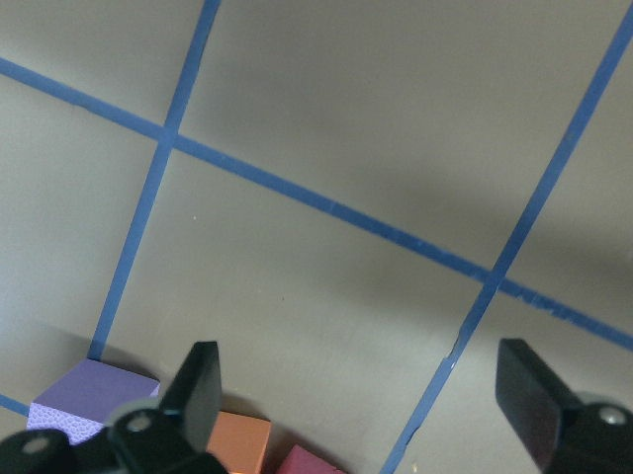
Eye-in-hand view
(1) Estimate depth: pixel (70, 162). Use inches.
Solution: 12.3 inches.
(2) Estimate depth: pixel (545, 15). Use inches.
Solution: 11.0 inches.
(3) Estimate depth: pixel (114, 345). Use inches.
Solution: 13.4 inches.
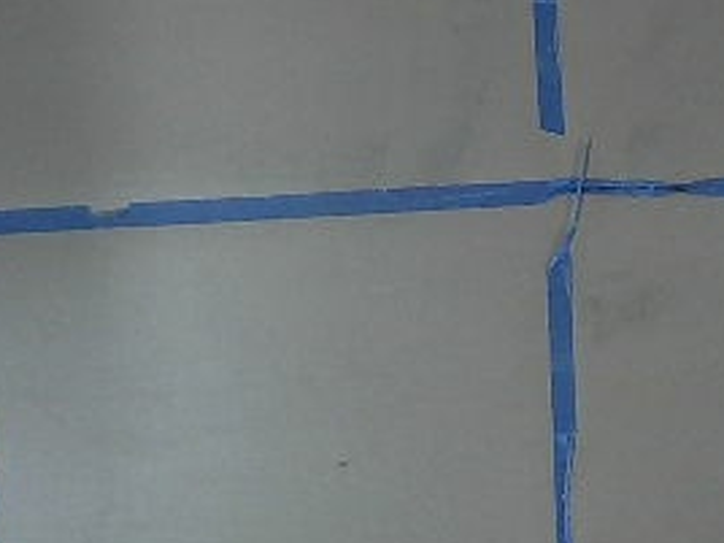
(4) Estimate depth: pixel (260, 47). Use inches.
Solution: 19.6 inches.
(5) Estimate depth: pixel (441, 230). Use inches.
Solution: 19.9 inches.
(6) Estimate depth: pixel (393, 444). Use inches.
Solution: 20.5 inches.
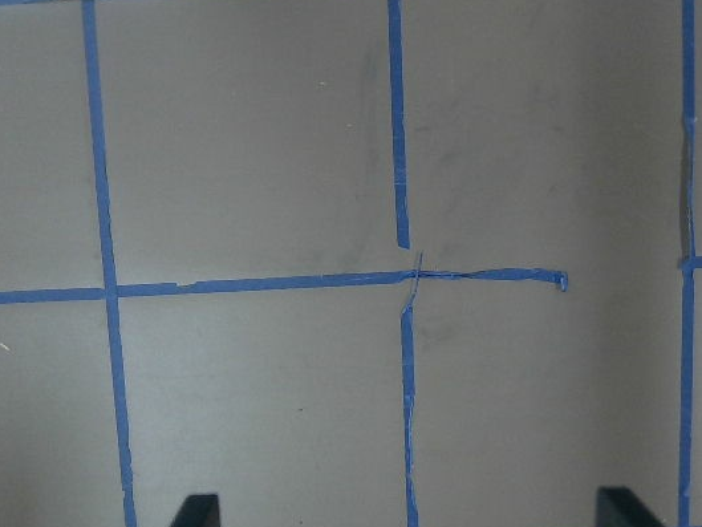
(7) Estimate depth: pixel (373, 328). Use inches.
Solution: 20.0 inches.
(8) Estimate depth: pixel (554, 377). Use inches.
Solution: 20.1 inches.
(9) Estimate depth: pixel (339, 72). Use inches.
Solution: 19.4 inches.
